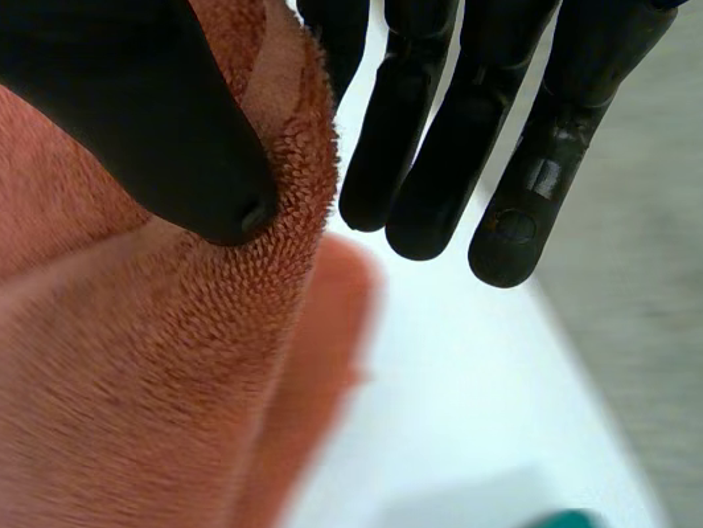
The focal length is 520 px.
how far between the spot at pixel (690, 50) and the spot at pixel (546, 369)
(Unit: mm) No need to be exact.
The spot at pixel (690, 50) and the spot at pixel (546, 369) sit about 341 millimetres from each other.
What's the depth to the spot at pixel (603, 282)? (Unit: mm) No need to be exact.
The spot at pixel (603, 282) appears at a camera distance of 587 millimetres.
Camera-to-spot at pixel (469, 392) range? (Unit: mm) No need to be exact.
The camera depth at the spot at pixel (469, 392) is 453 millimetres.
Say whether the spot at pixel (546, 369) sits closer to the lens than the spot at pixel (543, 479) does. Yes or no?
No.
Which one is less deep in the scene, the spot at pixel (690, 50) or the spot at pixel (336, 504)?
For the spot at pixel (690, 50) versus the spot at pixel (336, 504), closer to the camera is the spot at pixel (336, 504).
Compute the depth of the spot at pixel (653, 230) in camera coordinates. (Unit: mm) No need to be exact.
In this image, the depth of the spot at pixel (653, 230) is roughly 546 millimetres.
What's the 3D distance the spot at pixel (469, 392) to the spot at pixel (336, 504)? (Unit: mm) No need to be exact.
The estimated distance from the spot at pixel (336, 504) to the spot at pixel (469, 392) is 182 millimetres.
